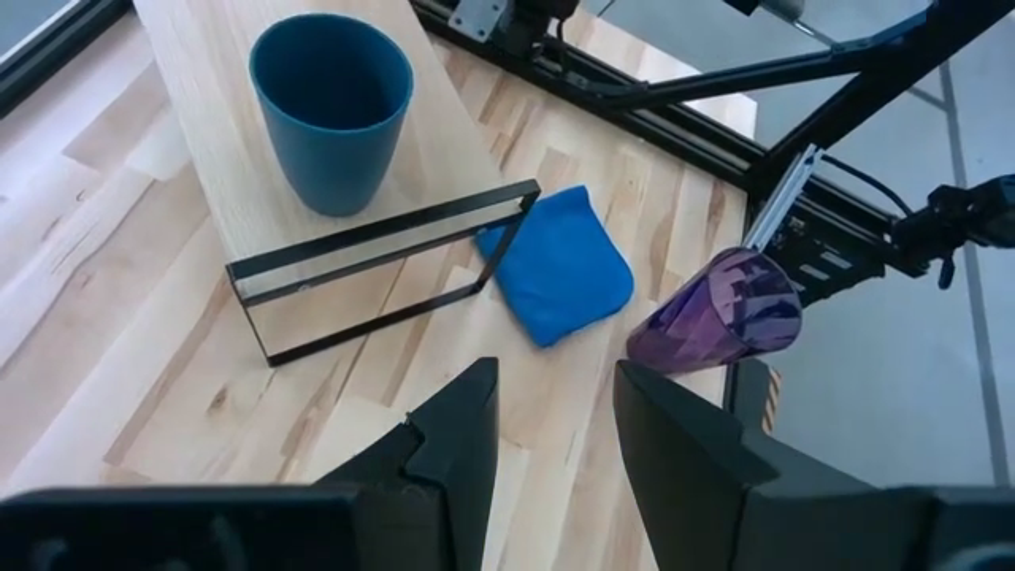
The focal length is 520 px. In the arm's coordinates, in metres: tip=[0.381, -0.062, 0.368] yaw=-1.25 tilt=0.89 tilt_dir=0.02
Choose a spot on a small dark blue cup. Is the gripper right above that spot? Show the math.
Small dark blue cup: at (333, 103)
Going straight down, the gripper lands at: (371, 514)
Gap right in the image ≈ -0.072 m
Gap up in the image ≈ 0.212 m
Image right, in the arm's axes = (cos(yaw), sin(yaw)) = (cos(-1.25), sin(-1.25)) = (0.315, -0.949)
Image up, in the arm's axes = (-sin(yaw), cos(yaw)) = (0.949, 0.315)
Move = gap right * image right + gap up * image up = -0.072 * (0.315, -0.949) + 0.212 * (0.949, 0.315) = (0.179, 0.135) m
Goal = tip + move = (0.381, -0.062) + (0.179, 0.135) = (0.560, 0.073) m
Distance to move = sqrt(0.179^2 + 0.135^2) = 0.224 m
Lined up (within 0.02 m)? 0.224 >= 0.02, so no
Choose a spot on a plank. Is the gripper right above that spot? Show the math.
Plank: at (199, 95)
Going straight down, the gripper lands at: (371, 514)
Gap right in the image ≈ -0.162 m
Gap up in the image ≈ 0.245 m
Image right, in the arm's axes = (cos(yaw), sin(yaw)) = (cos(-1.25), sin(-1.25)) = (0.315, -0.949)
Image up, in the arm's axes = (-sin(yaw), cos(yaw)) = (0.949, 0.315)
Move = gap right * image right + gap up * image up = -0.162 * (0.315, -0.949) + 0.245 * (0.949, 0.315) = (0.181, 0.231) m
Goal = tip + move = (0.381, -0.062) + (0.181, 0.231) = (0.562, 0.169) m
Distance to move = sqrt(0.181^2 + 0.231^2) = 0.293 m
Lined up (within 0.02 m)? 0.293 >= 0.02, so no
